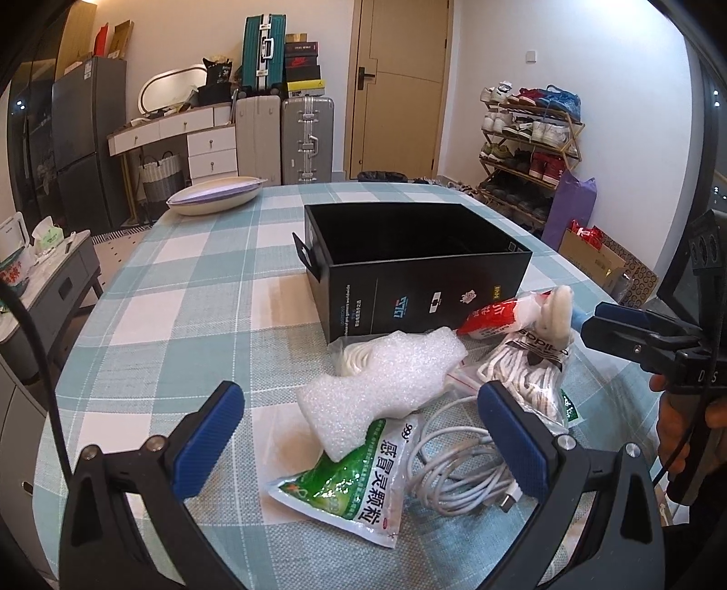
Need depth of the bagged white textile at (527, 372) from the camera.
a. 0.020 m
b. 0.038 m
c. 0.075 m
d. 0.145 m
d.
depth from camera for the green medicine sachet at (355, 481)
a. 0.190 m
b. 0.118 m
b.
Depth-wise, the table at (191, 290) or the spot at pixel (276, 349): which comes first?
a. the table at (191, 290)
b. the spot at pixel (276, 349)
b.
The red-and-white packet at (495, 312) — depth?
a. 0.113 m
b. 0.188 m
b.
How far is the spot at pixel (566, 320) from me, looking through this camera?
a. 0.074 m
b. 0.149 m
c. 0.037 m
b.
The spot at pixel (154, 370) is it farther from camera than the spot at pixel (260, 212)?
a. Yes
b. No
b.
Please give distance of the green medicine sachet at (355, 481) from the open black box at (418, 267).
a. 0.205 m
b. 0.134 m
b.
distance camera the open black box at (418, 267)
a. 0.179 m
b. 0.040 m
c. 0.066 m
d. 0.108 m
a.
